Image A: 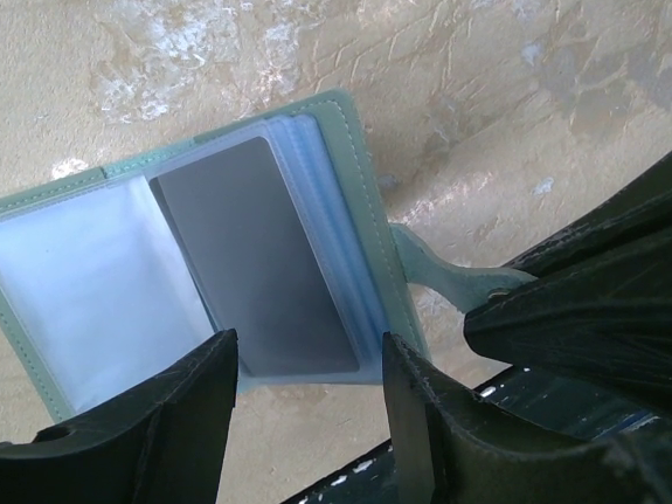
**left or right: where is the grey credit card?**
left

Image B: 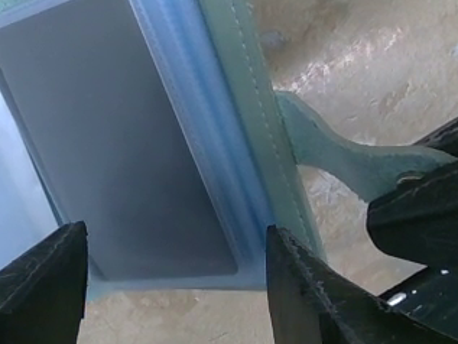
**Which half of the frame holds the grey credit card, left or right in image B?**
left

